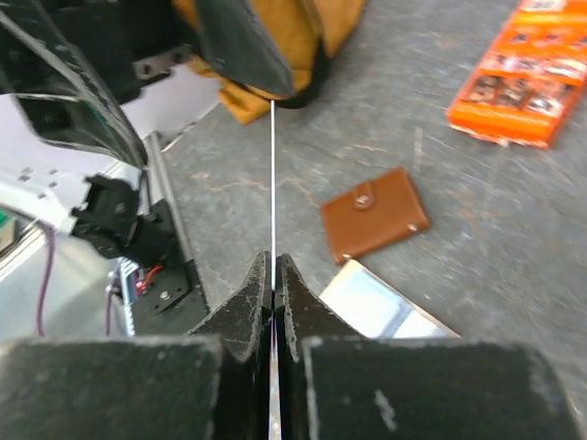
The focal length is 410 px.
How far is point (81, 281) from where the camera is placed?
67.2cm

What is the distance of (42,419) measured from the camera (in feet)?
0.098

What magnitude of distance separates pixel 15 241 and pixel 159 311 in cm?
55.8

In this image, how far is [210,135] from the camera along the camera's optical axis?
2.277 ft

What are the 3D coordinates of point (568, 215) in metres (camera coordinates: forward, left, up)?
(0.354, -0.235, 0.004)

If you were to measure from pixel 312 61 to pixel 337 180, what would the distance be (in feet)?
0.618

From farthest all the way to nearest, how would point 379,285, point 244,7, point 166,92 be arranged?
point 166,92
point 379,285
point 244,7

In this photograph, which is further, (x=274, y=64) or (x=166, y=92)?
(x=166, y=92)

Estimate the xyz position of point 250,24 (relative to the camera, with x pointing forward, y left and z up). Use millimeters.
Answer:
(186, 20, 90)

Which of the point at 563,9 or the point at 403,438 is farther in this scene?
the point at 563,9

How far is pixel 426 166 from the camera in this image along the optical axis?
17.63 inches

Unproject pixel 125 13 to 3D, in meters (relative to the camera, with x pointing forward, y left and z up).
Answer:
(0.211, 0.089, 0.110)

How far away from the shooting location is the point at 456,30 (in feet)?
1.720

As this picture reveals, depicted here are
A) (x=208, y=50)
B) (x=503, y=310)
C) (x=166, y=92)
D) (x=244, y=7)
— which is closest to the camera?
(x=244, y=7)

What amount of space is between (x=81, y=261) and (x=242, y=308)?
71.0 centimetres

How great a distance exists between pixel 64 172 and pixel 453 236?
17.46 inches

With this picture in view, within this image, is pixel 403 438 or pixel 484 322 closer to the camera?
pixel 403 438

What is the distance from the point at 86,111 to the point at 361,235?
312 mm

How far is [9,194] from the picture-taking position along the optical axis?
44.2 cm

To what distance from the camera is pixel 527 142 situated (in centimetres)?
39.2

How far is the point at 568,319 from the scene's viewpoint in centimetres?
31.9

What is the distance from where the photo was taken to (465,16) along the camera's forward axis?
0.529 meters

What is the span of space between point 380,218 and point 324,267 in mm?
81
